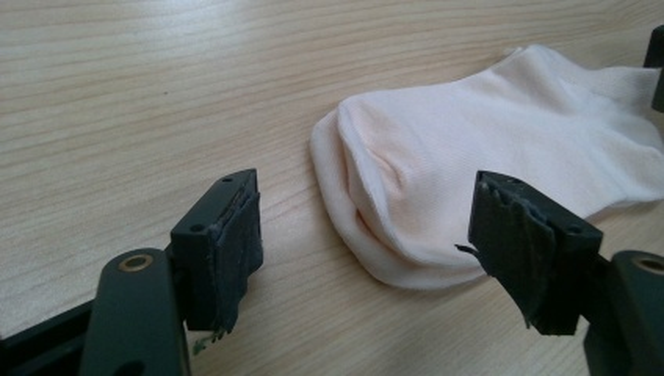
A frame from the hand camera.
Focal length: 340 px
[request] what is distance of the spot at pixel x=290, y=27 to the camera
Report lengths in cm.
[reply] 15.8 cm.
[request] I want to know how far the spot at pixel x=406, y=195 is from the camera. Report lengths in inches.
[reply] That's 4.1 in.
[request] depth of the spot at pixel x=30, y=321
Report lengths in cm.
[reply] That's 8.7 cm.
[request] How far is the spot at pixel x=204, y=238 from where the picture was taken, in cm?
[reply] Approximately 6.3 cm.
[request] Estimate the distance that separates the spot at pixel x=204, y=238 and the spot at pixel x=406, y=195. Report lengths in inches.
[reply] Looks like 2.5 in.
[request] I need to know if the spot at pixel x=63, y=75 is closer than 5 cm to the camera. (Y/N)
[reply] N.
